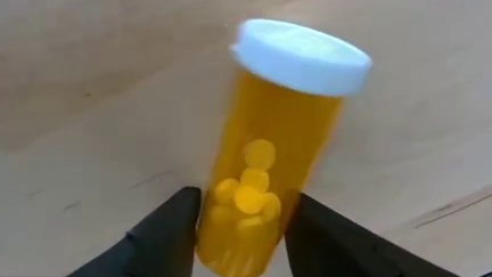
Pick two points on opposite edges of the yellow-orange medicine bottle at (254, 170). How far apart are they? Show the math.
True size ≈ 6.6 cm
Edge pixels: (215, 272), (311, 29)
Size in pixels = √((311 - 215)² + (272 - 29)²) = 261 px
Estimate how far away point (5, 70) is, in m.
0.085
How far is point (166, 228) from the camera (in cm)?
7.7
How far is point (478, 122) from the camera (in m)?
0.111
